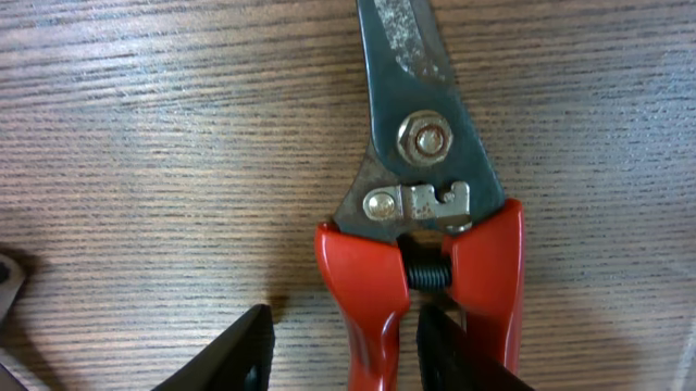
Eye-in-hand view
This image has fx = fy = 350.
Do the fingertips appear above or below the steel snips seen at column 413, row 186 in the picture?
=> Below.
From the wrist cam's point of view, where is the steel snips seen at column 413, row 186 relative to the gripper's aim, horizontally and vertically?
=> Right 0.016 meters and up 0.039 meters.
